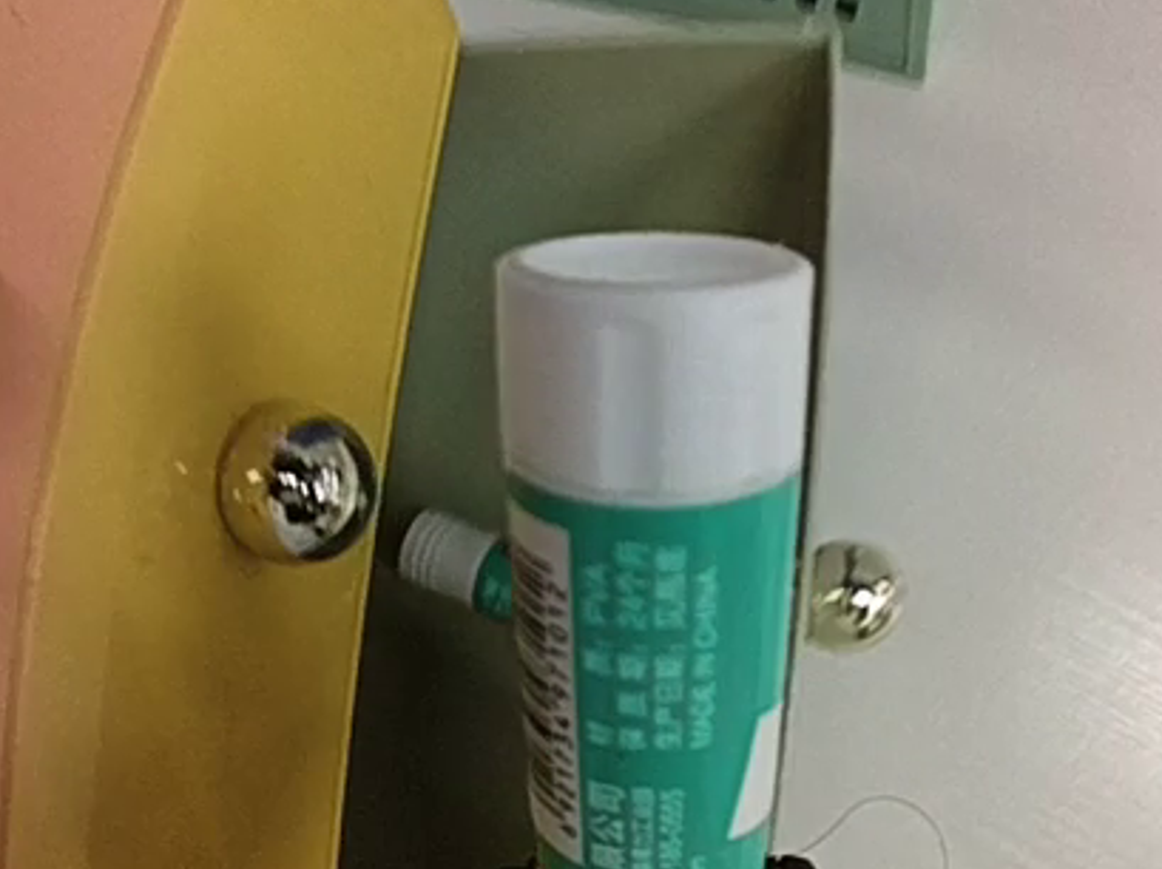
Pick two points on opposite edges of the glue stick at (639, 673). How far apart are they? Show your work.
Physical span ≈ 1.6 cm
Opposite edges: (521, 673), (788, 673)
Span in pixels = 788 - 521 = 267 px
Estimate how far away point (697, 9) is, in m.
0.288
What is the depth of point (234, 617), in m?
0.128
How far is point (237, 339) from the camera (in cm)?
12.8
